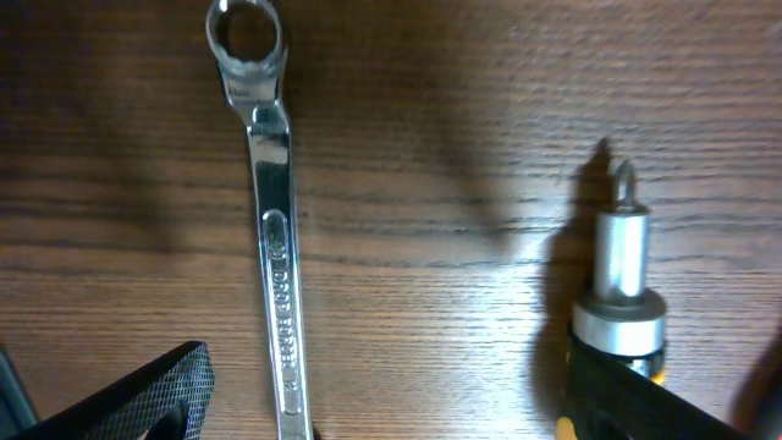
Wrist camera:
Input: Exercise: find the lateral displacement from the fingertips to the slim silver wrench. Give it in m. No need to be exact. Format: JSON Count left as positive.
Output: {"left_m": 0.03}
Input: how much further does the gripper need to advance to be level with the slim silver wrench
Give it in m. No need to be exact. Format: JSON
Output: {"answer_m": 0.03}
